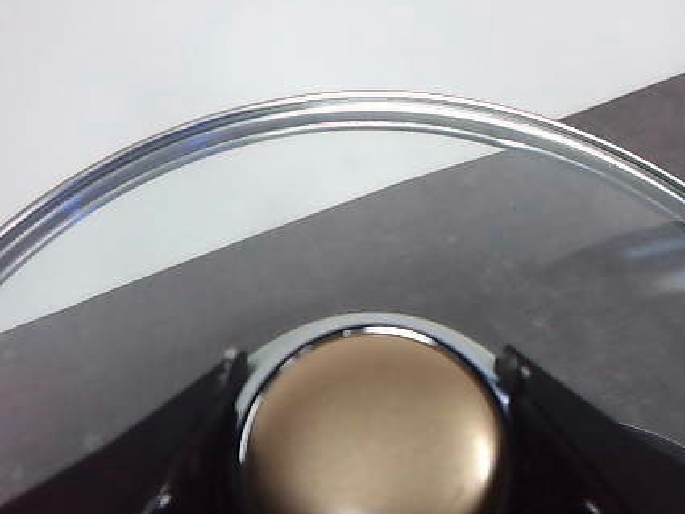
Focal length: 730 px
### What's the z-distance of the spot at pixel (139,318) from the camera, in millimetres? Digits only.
774

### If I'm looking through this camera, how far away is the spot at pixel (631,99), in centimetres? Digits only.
92.1

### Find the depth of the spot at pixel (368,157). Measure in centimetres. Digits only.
84.0

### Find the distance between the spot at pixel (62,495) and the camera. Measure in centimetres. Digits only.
8.6

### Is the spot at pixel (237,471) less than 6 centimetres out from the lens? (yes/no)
no

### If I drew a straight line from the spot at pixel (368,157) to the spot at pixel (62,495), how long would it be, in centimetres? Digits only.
77.0

